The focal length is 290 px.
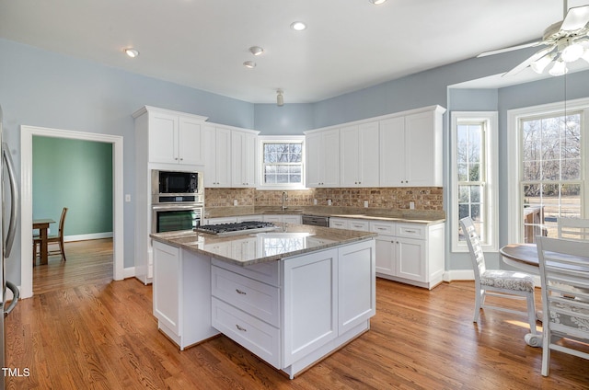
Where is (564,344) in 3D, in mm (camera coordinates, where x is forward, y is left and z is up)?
(2396, -2197, -1216)

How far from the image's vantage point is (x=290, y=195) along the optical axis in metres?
5.91

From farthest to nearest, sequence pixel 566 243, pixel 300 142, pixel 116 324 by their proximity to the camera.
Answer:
pixel 300 142
pixel 116 324
pixel 566 243

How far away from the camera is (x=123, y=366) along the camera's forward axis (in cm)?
214

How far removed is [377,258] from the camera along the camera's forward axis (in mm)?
4219

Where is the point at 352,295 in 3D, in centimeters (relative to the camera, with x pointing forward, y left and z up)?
(244, -48, -83)

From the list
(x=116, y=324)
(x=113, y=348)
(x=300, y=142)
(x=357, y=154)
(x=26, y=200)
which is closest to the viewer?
(x=113, y=348)

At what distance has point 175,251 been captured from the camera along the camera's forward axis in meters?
2.32

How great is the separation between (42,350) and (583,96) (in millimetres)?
6059

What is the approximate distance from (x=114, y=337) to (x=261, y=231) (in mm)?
1570

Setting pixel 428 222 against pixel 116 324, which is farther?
pixel 428 222

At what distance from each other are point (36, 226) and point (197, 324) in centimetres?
434

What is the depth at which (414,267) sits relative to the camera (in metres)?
3.84

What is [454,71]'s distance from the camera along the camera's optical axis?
3.99 meters

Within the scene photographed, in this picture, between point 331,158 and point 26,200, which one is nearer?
point 26,200

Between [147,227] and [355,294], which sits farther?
[147,227]

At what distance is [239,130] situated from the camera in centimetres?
534

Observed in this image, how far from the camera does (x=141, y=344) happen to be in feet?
8.04

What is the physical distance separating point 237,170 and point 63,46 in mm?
2850

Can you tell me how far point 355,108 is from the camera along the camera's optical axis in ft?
17.1

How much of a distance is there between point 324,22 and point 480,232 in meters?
3.53

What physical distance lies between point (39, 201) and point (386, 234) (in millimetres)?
7676

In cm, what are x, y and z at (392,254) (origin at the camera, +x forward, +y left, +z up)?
(406, -135, -82)
